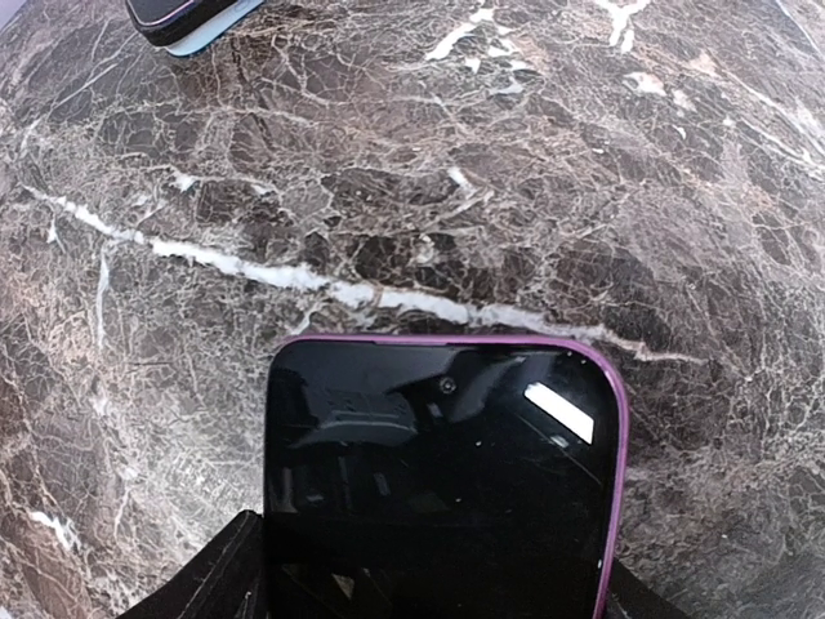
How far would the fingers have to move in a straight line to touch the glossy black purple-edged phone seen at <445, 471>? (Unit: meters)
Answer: 0.022 m
